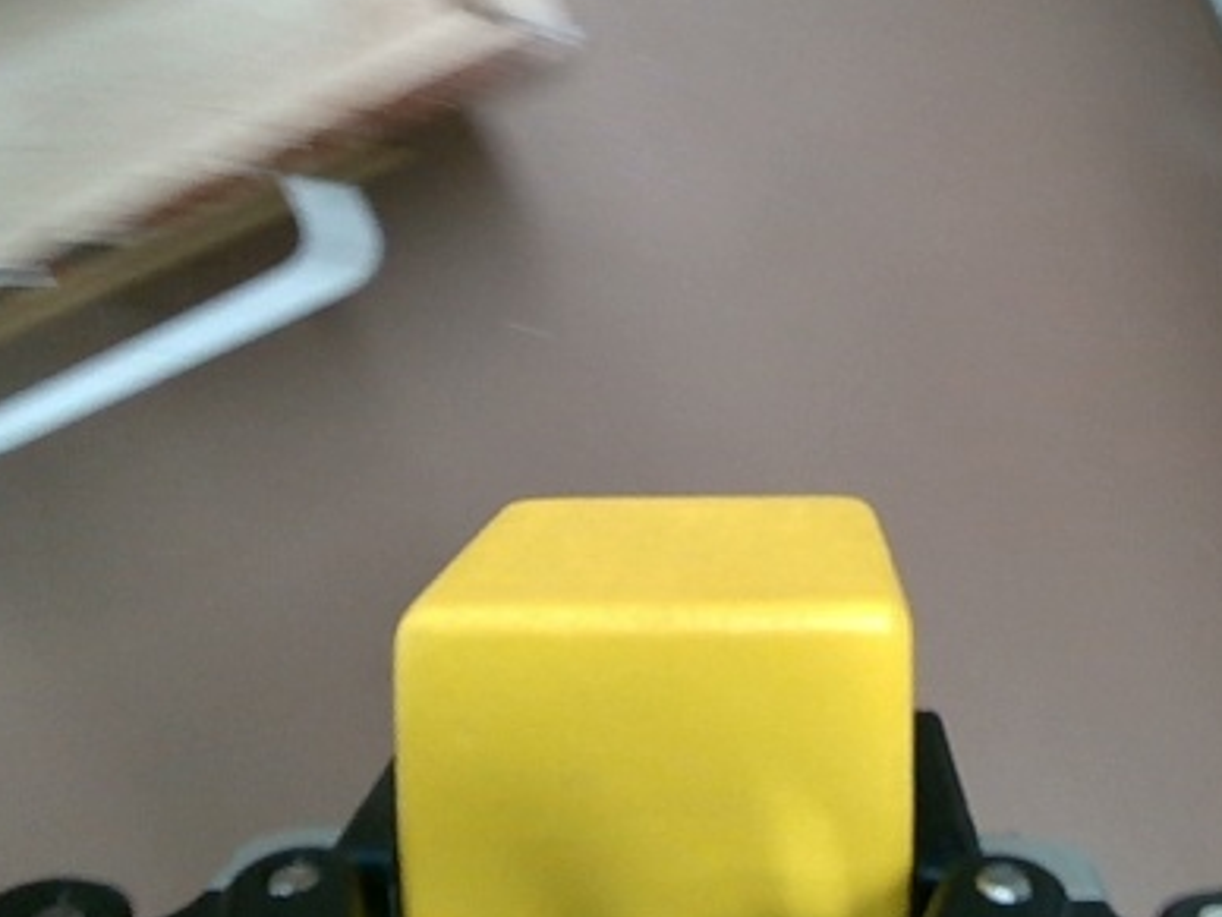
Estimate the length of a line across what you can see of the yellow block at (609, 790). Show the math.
Actual size: about 5.3 cm
Opposite edges: (398, 790), (911, 790)
Size in pixels = 911 - 398 = 513 px
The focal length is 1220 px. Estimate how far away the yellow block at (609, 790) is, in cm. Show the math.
Distance from the camera = focal length * actual size / size in pixels = 1220 * 5.3 / 513 = 12.6 cm
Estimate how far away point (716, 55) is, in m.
0.545
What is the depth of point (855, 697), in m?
0.125
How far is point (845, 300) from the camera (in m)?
0.565
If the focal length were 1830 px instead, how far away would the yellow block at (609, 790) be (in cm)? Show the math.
Distance from the camera = focal length * actual size / size in pixels = 1830 * 5.3 / 513 = 18.9 cm
